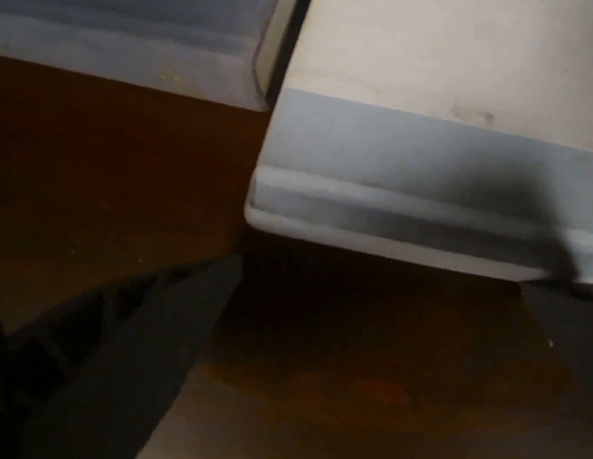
1. How far away does the spot at pixel column 447, row 410 sit from the point where this was shot?
1: 167mm 2: 116mm
2
2. Give me the depth of the spot at pixel column 172, row 292.
1: 47mm 2: 356mm 3: 182mm 4: 93mm
4
3. I'd like the distance from the camera to the spot at pixel column 394, row 192.
1: 190mm 2: 107mm
2
4. The spot at pixel column 520, row 126 — depth?
1: 56mm 2: 106mm 3: 201mm
2
5. What's the distance to the spot at pixel column 209, row 153 from the camera position?
1: 40mm 2: 136mm 3: 73mm 4: 252mm
2
6. Checking: how far is the spot at pixel column 122, row 132 from my camera right now?
1: 140mm 2: 220mm 3: 346mm 4: 89mm
1
7. Estimate depth: the spot at pixel column 356, row 349.
1: 121mm 2: 222mm 3: 66mm 4: 407mm
1
